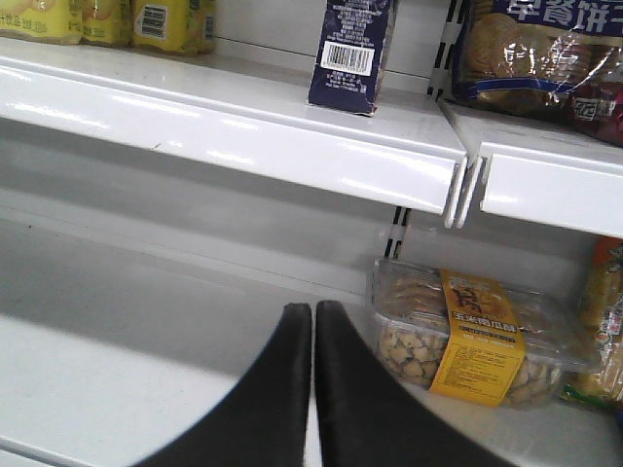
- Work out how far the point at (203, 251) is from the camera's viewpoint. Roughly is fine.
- It's 69 cm away.
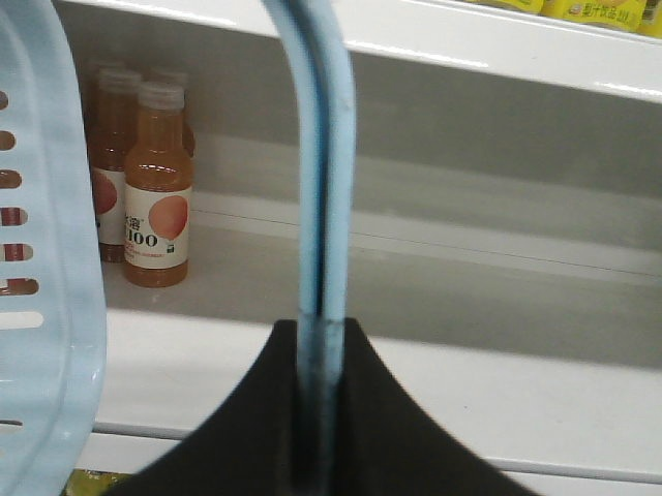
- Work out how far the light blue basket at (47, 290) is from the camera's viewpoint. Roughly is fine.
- It's 25 cm away.
